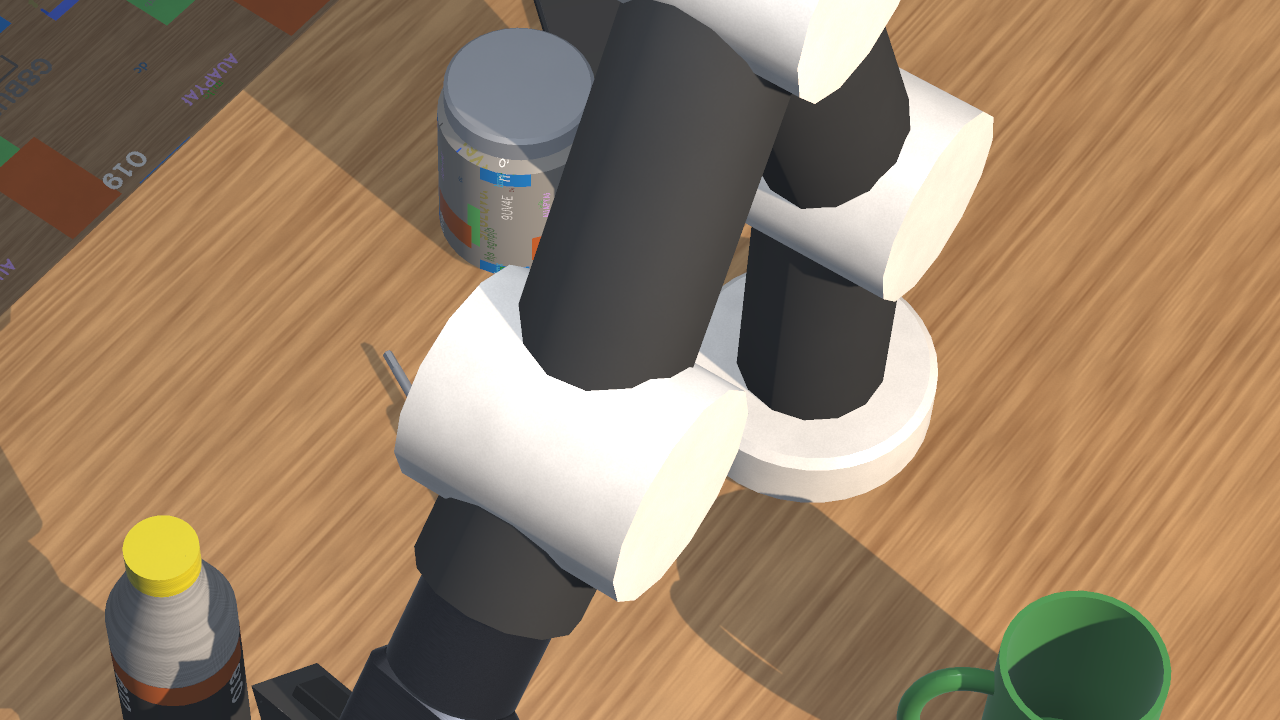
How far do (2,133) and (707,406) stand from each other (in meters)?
1.486

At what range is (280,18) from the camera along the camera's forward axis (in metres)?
2.627

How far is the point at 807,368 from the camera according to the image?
1.457m

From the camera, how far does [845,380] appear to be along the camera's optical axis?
1467 millimetres

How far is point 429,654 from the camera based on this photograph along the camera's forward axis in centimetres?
122.8

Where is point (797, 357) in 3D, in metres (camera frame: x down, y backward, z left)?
(-0.001, -1.453, -0.070)

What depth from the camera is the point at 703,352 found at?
4.951ft

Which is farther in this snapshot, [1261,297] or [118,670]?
[1261,297]

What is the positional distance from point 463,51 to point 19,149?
3.611 feet

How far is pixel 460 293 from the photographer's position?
61.65 inches

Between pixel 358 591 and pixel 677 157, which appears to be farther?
pixel 358 591

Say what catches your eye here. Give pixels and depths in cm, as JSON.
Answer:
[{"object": "bottle", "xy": [174, 630], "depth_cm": 130.6}]

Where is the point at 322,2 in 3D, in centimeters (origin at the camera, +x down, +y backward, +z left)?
(-28.8, -263.9, 25.5)

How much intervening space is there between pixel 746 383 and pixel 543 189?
5.12 inches

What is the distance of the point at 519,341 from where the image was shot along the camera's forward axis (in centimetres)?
118.2

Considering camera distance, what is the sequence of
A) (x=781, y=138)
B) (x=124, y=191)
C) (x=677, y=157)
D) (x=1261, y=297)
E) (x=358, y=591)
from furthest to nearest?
(x=124, y=191)
(x=1261, y=297)
(x=358, y=591)
(x=781, y=138)
(x=677, y=157)

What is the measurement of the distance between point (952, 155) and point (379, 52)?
40.3cm

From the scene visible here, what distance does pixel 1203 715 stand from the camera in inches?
57.08
